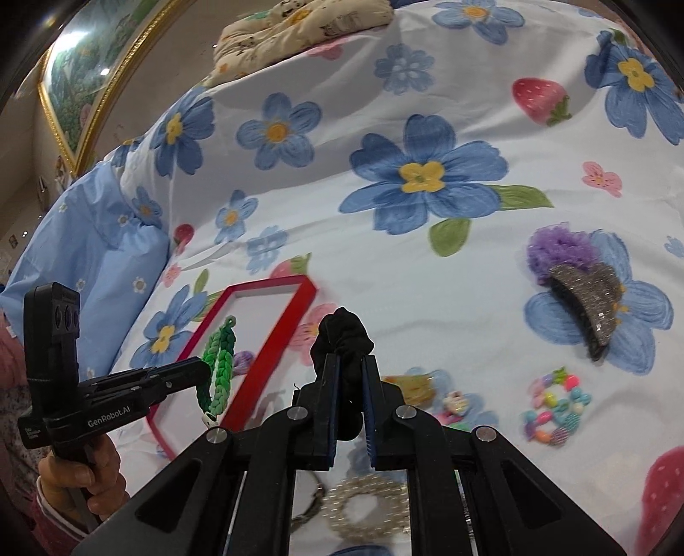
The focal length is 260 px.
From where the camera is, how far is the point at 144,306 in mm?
616

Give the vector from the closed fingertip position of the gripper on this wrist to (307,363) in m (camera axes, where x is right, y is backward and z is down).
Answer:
(-0.043, -0.140, 0.037)

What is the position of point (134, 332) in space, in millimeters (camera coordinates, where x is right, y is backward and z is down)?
(-592, -549, 106)

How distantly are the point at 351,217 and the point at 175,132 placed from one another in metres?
0.506

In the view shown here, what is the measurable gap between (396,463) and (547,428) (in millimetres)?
145

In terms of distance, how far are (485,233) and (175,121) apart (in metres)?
0.697

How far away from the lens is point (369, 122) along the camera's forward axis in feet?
1.329

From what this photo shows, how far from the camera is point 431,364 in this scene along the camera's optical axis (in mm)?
208

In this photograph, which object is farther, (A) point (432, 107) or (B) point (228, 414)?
(A) point (432, 107)

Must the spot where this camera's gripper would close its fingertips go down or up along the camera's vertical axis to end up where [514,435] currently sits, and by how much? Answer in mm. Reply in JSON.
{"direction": "down", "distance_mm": 63}

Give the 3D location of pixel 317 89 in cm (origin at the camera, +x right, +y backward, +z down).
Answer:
(-5.7, -38.3, -38.2)

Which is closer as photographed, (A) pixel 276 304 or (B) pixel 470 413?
(B) pixel 470 413

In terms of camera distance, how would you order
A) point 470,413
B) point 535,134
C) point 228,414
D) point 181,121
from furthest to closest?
point 181,121 → point 535,134 → point 228,414 → point 470,413

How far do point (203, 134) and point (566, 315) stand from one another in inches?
27.51

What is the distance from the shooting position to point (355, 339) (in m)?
0.135

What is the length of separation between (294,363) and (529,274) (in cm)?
26.5

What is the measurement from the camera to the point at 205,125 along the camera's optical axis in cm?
43.5

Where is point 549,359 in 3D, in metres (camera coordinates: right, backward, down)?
(0.156, -0.156, 0.051)

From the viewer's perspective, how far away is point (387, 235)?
1.126ft

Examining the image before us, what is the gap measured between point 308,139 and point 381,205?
20.9 centimetres

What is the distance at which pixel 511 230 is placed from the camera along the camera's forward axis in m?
0.260

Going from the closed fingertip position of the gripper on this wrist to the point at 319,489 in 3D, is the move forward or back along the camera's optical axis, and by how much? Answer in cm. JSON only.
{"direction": "forward", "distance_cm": 3.7}

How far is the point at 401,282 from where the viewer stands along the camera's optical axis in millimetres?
283

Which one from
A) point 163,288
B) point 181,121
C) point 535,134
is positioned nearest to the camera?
point 535,134

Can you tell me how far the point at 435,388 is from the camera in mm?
193

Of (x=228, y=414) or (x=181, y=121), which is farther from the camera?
(x=181, y=121)

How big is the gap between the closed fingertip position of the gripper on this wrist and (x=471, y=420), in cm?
11.1
